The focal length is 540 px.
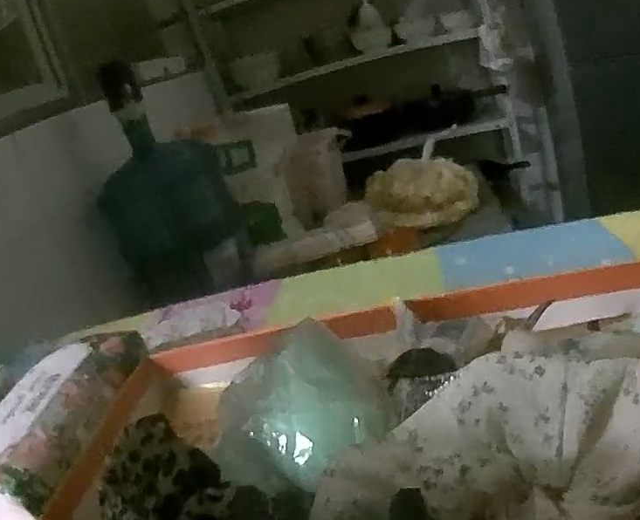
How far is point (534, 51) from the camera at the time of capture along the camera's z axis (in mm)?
1877

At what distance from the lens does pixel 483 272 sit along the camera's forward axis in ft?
1.178

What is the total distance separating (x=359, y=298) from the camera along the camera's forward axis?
379 mm

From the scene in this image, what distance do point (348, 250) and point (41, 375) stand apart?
78.1 cm

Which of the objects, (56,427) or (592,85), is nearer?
(56,427)

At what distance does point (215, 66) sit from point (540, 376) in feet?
6.471

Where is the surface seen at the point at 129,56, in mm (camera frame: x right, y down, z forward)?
(-603, -678, 1578)

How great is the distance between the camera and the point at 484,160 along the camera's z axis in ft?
6.739

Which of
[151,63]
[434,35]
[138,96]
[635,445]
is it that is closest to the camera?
[635,445]

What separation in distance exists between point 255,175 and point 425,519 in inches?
51.58

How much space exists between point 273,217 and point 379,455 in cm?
124.3

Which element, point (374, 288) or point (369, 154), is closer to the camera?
point (374, 288)

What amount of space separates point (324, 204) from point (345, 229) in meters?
0.470

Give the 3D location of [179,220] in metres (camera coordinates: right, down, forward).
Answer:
(-0.277, -0.084, 1.046)

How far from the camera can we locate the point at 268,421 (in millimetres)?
157

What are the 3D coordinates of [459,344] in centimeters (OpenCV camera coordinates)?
(6.3, 3.7, 23.6)

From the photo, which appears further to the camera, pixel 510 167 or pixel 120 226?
pixel 510 167

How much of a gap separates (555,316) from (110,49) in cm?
158.8

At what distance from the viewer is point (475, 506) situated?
0.118 m

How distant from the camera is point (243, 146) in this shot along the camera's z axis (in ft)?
4.454

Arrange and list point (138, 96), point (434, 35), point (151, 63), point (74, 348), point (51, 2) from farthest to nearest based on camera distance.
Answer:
point (434, 35) > point (151, 63) > point (51, 2) > point (138, 96) > point (74, 348)

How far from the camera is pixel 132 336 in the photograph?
32.0 centimetres

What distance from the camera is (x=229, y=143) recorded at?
4.414 ft
